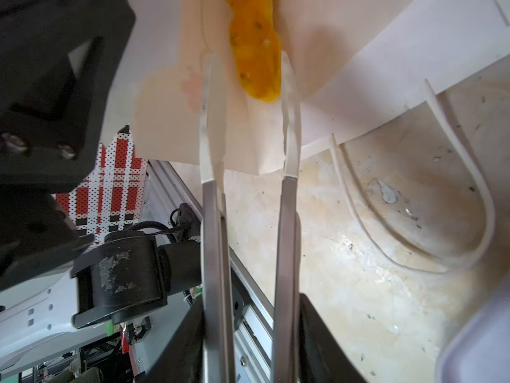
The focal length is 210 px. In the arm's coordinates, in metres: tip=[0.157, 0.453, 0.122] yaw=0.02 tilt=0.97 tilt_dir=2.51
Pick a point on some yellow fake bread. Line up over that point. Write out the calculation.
Yellow fake bread: pixel (256, 56)
Where the gripper would land: (353, 261)
Gap right in the picture ≈ -0.055 m
Gap up in the picture ≈ 0.160 m
Picture right, in the arm's axes = (cos(yaw), sin(yaw)) = (cos(0.02), sin(0.02)) = (1.000, 0.020)
Picture up, in the arm's axes = (-sin(yaw), cos(yaw)) = (-0.020, 1.000)
Move = gap right × picture right + gap up × picture up = -0.055 × (1.000, 0.020) + 0.160 × (-0.020, 1.000) = (-0.058, 0.159) m
Target = tip + move = (0.157, 0.453) + (-0.058, 0.159) = (0.099, 0.612) m
Length of the move = √((-0.058)² + 0.159²) = 0.169 m
Lined up before moving (within 0.02 m)? 0.169 ≥ 0.02, so no
